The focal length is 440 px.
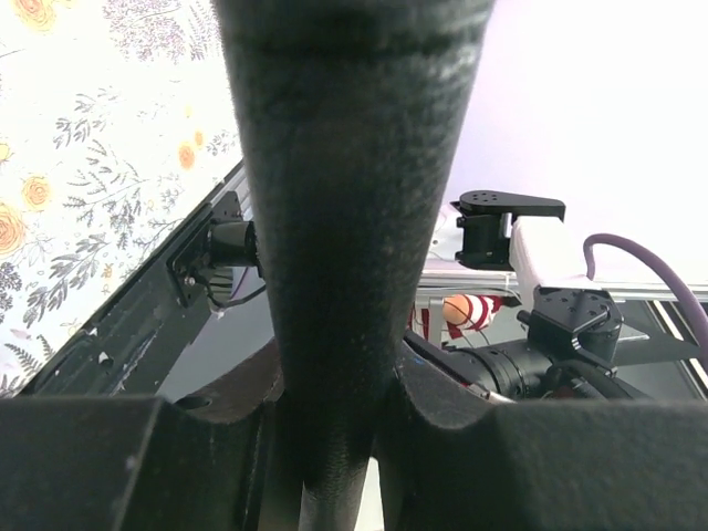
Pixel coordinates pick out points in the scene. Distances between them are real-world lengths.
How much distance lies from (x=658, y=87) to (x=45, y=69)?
2.628 ft

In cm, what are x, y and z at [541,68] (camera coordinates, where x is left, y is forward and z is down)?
(-30.7, 67.2, -31.5)

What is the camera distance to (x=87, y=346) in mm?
383

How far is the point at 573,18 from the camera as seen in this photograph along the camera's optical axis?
62.7 cm

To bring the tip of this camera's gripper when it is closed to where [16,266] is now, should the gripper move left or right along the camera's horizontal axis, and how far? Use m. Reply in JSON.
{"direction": "left", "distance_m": 0.238}

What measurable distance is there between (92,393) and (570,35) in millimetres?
772

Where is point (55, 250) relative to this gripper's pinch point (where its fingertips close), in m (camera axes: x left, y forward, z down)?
(0.231, 0.196, -0.033)

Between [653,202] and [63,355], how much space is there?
90.6cm

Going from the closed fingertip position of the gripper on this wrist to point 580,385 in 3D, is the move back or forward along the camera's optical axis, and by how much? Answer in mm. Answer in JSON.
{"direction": "forward", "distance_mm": 126}

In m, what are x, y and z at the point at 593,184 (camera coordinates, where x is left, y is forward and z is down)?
(-0.441, 0.765, -0.152)

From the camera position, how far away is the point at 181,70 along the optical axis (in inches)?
20.39

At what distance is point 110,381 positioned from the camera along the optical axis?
0.41 metres

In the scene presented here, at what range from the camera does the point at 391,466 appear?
0.09m

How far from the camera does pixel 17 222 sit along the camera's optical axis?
1.025 ft

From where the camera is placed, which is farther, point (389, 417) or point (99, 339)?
point (99, 339)

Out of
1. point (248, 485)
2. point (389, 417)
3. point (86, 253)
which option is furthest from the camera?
point (86, 253)

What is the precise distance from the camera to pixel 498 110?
718 mm

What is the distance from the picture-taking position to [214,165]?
600 mm

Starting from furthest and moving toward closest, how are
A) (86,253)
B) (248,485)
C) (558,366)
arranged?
(86,253)
(558,366)
(248,485)

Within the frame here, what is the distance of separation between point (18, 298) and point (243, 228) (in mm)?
285

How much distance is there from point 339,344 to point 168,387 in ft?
1.62

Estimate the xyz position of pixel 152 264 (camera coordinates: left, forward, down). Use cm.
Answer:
(21.0, 46.9, -0.5)

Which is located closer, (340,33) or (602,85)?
(340,33)

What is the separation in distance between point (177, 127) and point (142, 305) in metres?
0.21

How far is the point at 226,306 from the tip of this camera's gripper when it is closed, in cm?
51.8

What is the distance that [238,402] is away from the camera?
0.07 metres

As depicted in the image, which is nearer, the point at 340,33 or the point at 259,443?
the point at 340,33
